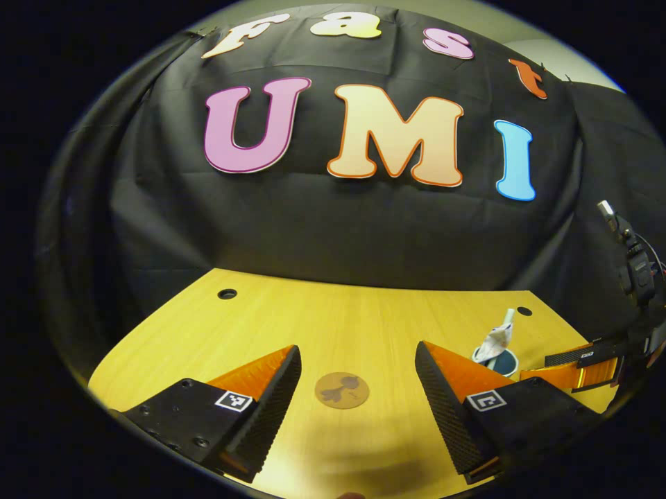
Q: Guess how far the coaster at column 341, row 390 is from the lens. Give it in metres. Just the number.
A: 0.265
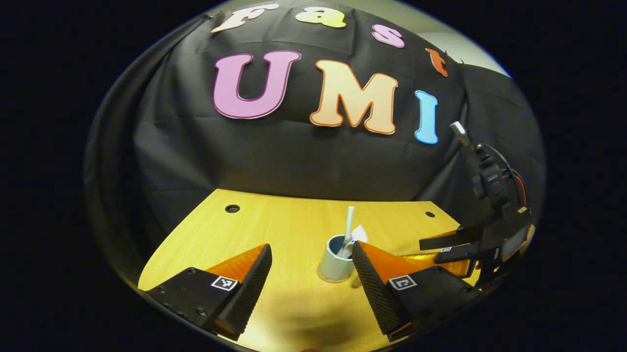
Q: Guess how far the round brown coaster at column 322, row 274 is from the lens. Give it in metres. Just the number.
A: 0.270
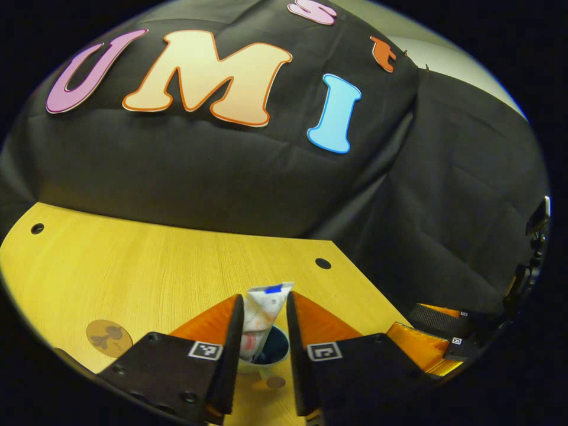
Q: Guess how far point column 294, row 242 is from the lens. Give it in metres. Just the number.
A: 0.597
